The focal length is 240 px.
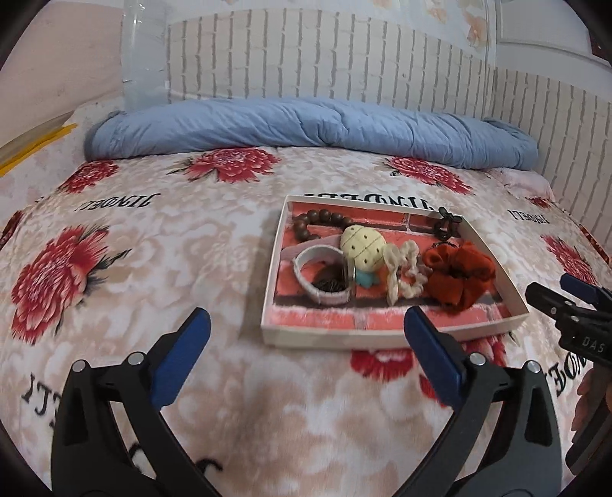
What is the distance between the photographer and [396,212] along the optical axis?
380 mm

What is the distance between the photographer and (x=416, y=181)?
0.543 m

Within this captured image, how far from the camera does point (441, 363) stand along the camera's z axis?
68 mm

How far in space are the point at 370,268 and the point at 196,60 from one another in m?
1.202

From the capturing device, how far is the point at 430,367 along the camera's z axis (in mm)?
77

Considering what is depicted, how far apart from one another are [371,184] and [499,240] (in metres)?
0.313

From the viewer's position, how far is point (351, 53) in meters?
0.834

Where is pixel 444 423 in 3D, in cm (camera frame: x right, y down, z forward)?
(12.4, 16.2, 13.7)

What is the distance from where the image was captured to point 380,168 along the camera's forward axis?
61.6 centimetres

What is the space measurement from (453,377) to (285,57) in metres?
1.203

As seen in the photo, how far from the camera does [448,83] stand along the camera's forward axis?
2.943ft

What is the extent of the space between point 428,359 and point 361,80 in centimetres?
121.0

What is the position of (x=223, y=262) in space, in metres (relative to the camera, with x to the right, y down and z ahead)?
(-0.103, 0.023, 0.280)

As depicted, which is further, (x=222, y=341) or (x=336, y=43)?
(x=336, y=43)

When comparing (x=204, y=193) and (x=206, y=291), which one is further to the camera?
(x=204, y=193)

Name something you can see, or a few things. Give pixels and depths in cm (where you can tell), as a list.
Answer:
- white tray (382, 335): 18.1 cm
- brown bead bracelet (321, 218)
- cream round-faced scrunchie (363, 247): 26.5 cm
- black clip (446, 225): 36.8 cm
- floral bedspread (152, 248): 29.2 cm
- rolled blue quilt (306, 125): 67.1 cm

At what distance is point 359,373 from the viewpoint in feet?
0.612

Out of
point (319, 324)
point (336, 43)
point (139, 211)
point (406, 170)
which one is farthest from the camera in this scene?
point (336, 43)
